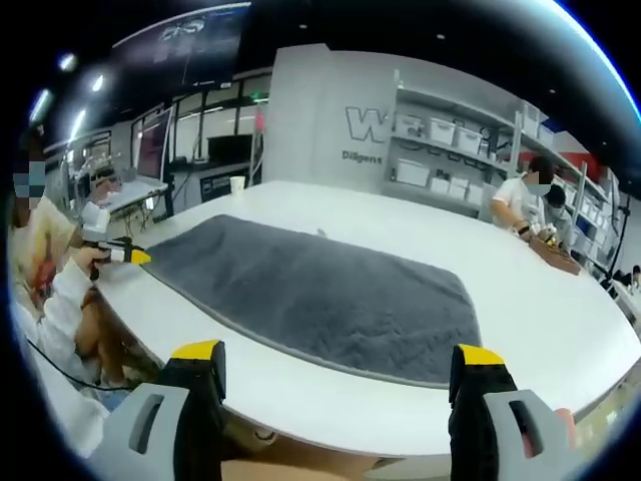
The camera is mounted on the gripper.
I need to know if the spot at pixel <334, 208> is closer than 40 centimeters to the camera. Yes or no?
No

depth of the spot at pixel <238, 195>
86.5 centimeters

Depth-wise, the spot at pixel <506, 292> or the spot at pixel <299, 157>: which comes first?
The spot at pixel <506, 292>

I want to know how far the towel located at <321, 291> is from the camera.
34.7 centimeters

The spot at pixel <288, 405> or the spot at pixel <499, 210>, which one's closer?
The spot at pixel <288, 405>

Give the depth of the spot at pixel <345, 319> relative to the camera.
29.5 centimeters

how far apart the towel located at <321, 291> and the spot at pixel <499, 210>
138.3 centimeters

